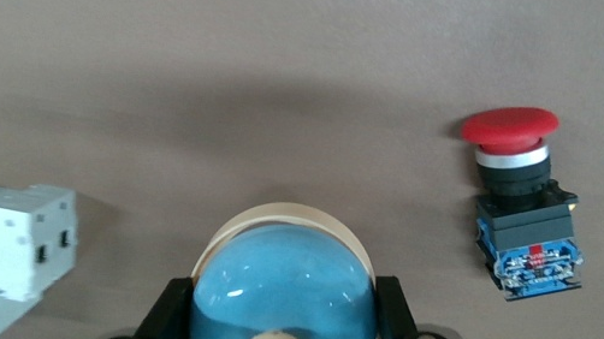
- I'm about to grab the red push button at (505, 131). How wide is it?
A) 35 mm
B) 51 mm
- A
